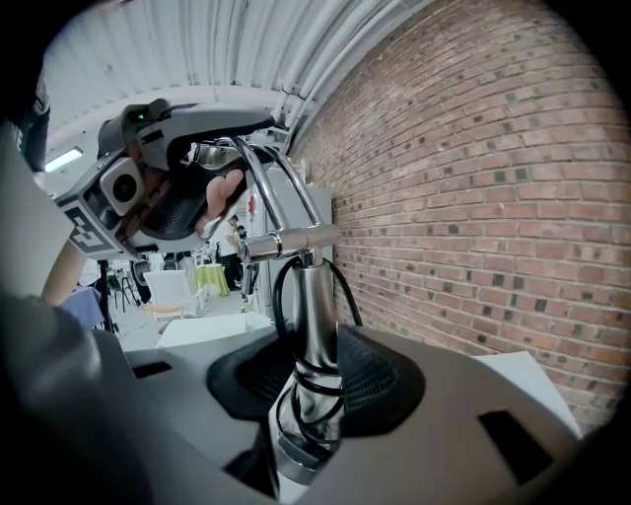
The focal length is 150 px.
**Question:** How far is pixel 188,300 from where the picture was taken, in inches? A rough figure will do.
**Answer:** I'd say 45 inches.

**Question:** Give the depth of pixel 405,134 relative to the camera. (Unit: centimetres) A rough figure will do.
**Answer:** It's roughly 57 centimetres from the lens.

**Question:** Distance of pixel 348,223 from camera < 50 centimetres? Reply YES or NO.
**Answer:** NO.

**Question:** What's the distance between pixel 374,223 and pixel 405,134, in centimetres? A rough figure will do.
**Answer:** Straight line: 52 centimetres.

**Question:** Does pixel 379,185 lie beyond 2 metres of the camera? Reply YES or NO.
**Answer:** NO.

